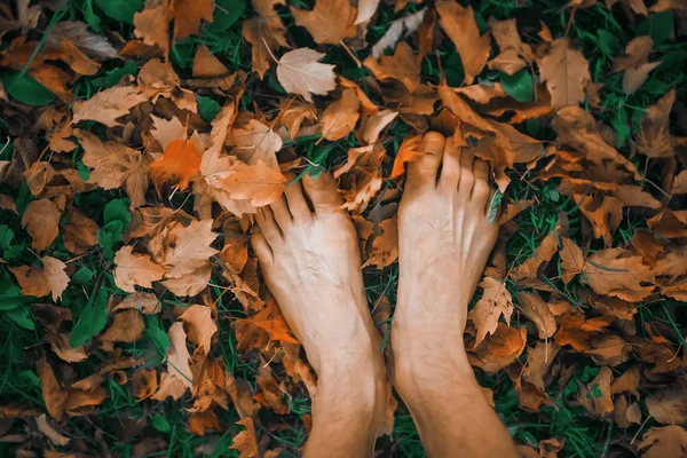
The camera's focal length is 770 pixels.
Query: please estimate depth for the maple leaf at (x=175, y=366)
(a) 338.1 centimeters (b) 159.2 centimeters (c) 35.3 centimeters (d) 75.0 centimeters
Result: d
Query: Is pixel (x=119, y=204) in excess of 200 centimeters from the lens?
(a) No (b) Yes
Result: a
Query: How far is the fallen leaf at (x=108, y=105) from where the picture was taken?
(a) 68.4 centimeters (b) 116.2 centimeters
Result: a
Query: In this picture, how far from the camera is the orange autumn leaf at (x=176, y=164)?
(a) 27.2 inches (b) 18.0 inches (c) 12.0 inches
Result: a
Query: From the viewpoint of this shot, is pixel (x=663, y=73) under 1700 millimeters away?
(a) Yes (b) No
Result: a
